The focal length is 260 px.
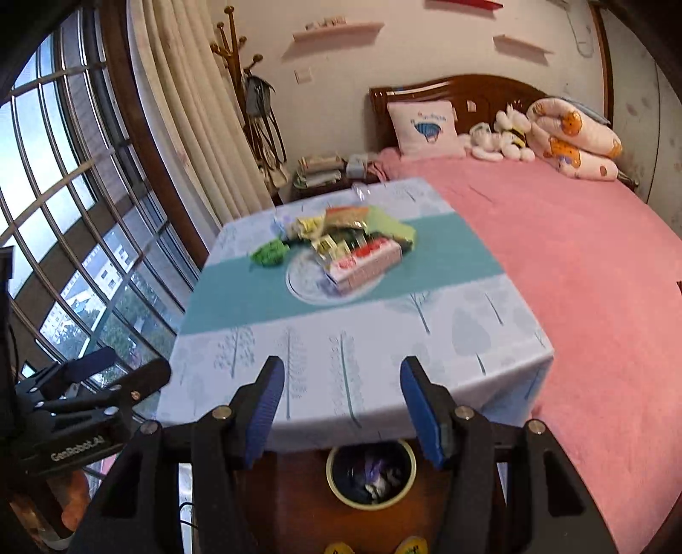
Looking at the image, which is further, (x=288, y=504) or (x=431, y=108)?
(x=431, y=108)

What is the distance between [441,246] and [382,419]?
348 mm

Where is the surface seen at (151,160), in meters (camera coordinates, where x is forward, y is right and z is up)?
(0.661, -0.686, 0.478)

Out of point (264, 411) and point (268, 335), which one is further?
point (268, 335)

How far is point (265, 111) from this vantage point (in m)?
0.94

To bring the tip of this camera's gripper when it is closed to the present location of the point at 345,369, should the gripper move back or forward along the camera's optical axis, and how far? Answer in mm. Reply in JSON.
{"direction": "forward", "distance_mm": 225}

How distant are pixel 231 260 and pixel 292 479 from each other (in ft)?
2.65

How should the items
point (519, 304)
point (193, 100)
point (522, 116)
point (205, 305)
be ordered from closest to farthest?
1. point (519, 304)
2. point (205, 305)
3. point (193, 100)
4. point (522, 116)

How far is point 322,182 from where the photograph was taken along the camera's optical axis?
1.28 metres

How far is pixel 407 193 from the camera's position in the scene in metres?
0.68

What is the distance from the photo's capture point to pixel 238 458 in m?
0.06

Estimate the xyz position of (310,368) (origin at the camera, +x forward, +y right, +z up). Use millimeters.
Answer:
(365, -45, -110)

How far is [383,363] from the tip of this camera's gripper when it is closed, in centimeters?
23.4

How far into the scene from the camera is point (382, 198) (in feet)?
2.23

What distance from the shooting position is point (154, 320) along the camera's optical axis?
0.72 meters

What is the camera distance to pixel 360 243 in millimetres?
490

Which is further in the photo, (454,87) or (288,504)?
(454,87)

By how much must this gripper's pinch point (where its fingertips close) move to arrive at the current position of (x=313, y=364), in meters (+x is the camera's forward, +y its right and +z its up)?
(0.240, -0.043, -0.067)

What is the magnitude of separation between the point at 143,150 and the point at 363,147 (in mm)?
1257

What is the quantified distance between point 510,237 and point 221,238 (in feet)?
2.93

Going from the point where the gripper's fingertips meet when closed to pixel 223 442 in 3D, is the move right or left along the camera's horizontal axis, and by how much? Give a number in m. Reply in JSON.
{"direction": "left", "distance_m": 0.038}

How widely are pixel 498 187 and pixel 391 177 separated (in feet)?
1.71

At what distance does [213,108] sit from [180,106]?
0.576 ft

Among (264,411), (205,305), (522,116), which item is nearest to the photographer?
(264,411)

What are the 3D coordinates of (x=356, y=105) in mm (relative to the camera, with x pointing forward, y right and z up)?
(1269, 89, 1131)

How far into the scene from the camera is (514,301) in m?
0.36

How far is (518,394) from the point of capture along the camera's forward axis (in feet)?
1.11
